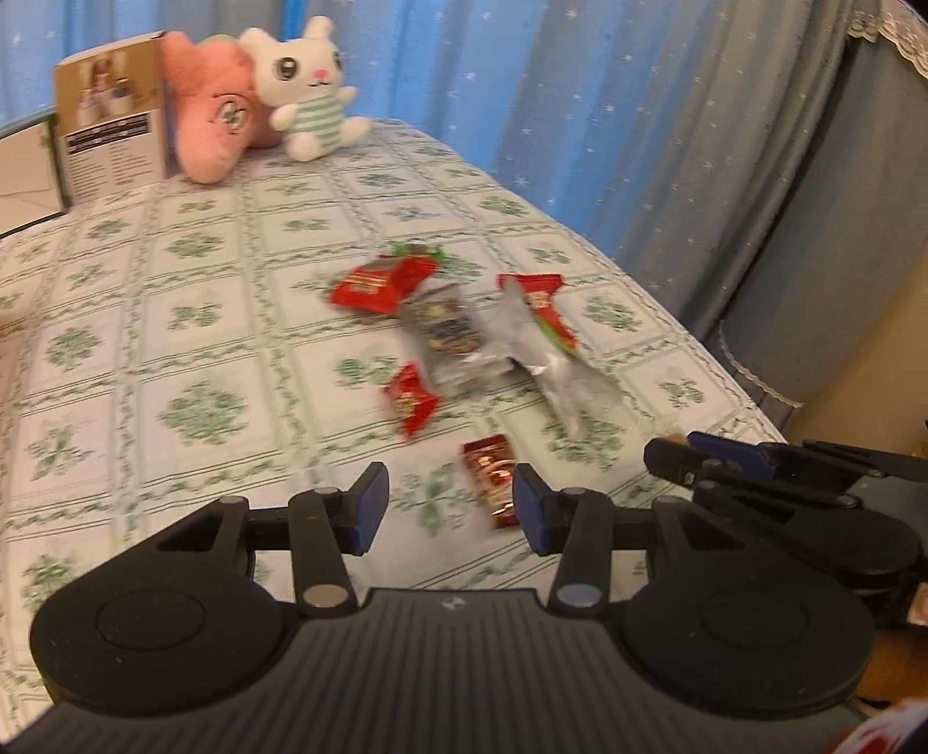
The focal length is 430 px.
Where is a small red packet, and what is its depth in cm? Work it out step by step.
Pixel: (413, 404)
Edges: (393, 376), (426, 423)
Apparent span = √((426 - 393)² + (423 - 376)²) = 57 px
Physical span ≈ 3.0 cm
Distance = focal length × physical span / apparent span = 430 × 3.0 / 57 = 22.6 cm
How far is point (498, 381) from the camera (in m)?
0.264
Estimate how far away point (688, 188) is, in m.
0.889
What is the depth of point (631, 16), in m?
0.587
